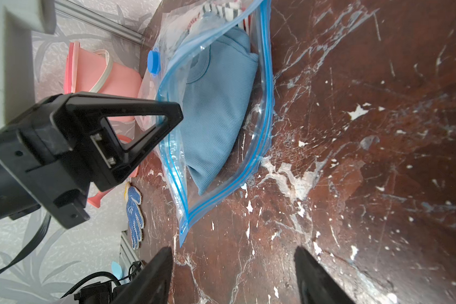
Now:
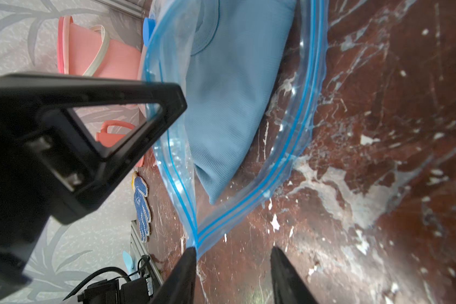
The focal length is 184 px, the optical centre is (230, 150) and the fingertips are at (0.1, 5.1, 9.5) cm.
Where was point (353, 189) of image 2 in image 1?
[295, 175]
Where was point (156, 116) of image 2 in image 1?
[163, 123]
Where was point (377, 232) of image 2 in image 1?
[308, 201]
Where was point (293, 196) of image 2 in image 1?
[261, 185]
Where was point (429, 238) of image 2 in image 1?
[332, 199]
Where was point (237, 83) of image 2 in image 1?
[221, 105]
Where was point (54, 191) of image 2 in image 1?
[100, 167]
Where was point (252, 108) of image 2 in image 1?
[232, 123]
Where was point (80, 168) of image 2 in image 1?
[113, 154]
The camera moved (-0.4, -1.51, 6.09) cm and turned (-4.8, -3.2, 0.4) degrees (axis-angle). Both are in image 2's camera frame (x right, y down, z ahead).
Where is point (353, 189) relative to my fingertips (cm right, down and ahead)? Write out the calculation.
Match in image 1: (295, 175)
Lens distortion: small
With the camera's turn undone = (295, 175) rotated by (4.8, 3.2, -0.4) degrees = (306, 159)
Parallax in x = 306 − 353 = -47 px
Pixels from centre = 306 − 230 = 76 px
Depth = (focal length × move right − pixels from centre × move ahead) / parallax = (184 × (-0.4) − 76 × 6.09) / (-47) = (-73.6 − 462.84) / (-47) = -536.44 / (-47) = 11.4 cm
Right of the camera ≈ 7.6 cm
Down from the camera ≈ 2.2 cm
From the fingertips = (right, down, depth) − fingertips = (7.6, 2.2, 11.4) − (0.1, 5.1, 9.5) = (7.5, -2.9, 1.9) cm
Would closing now pinch that exact spot? no
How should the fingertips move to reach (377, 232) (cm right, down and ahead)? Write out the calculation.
Match in image 1: (308, 201)
Lens distortion: small
With the camera's turn undone = (308, 201) rotated by (4.8, 3.2, -0.4) degrees = (319, 185)
Parallax in x = 319 − 377 = -58 px
Pixels from centre = 319 − 230 = 89 px
Depth = (focal length × move right − pixels from centre × move ahead) / parallax = (184 × (-0.4) − 89 × 6.09) / (-58) = (-73.6 − 542.01) / (-58) = -615.61 / (-58) = 10.6 cm
Right of the camera ≈ 8.5 cm
Down from the camera ≈ 4.4 cm
From the fingertips = (right, down, depth) − fingertips = (8.5, 4.4, 10.6) − (0.1, 5.1, 9.5) = (8.4, -0.7, 1.1) cm
Would closing now pinch that exact spot? no
